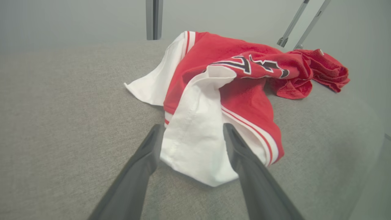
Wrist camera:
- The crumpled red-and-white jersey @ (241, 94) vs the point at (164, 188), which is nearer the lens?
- The point at (164, 188).
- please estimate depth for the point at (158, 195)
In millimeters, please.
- 137mm.
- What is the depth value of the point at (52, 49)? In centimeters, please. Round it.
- 27cm.
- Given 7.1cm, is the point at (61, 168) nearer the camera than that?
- No.
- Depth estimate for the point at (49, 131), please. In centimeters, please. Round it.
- 15cm.
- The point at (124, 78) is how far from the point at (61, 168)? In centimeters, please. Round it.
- 15cm.
